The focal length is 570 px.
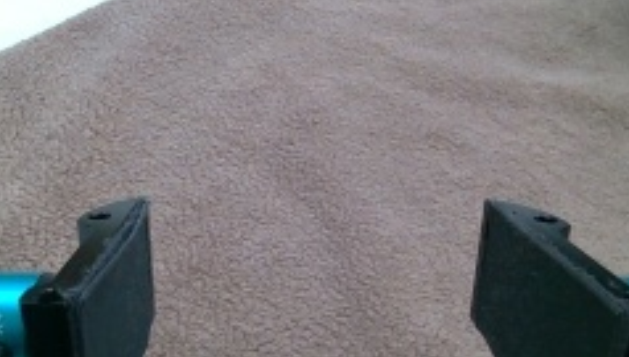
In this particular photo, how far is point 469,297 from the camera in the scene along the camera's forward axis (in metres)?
0.198

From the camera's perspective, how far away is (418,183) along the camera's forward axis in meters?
0.228

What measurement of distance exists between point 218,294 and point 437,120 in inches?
4.81

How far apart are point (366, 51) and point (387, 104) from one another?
0.035 meters

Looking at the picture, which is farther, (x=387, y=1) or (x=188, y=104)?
(x=387, y=1)

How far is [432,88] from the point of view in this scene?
0.859ft

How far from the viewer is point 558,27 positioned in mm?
298

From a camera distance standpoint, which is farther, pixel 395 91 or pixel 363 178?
pixel 395 91

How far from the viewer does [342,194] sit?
221 millimetres

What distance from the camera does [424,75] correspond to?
0.875 ft

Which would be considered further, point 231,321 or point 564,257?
point 231,321

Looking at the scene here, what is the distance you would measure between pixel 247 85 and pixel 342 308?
0.358 ft

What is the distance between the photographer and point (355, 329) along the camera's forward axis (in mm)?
184

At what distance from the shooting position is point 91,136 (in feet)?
0.717

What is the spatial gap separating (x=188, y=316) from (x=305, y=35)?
153 millimetres

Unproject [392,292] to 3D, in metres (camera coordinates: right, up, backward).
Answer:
(0.026, -0.039, -0.196)

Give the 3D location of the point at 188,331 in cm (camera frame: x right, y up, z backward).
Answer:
(-4.0, -4.8, -17.5)

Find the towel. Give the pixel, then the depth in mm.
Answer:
[334, 133], 239 mm
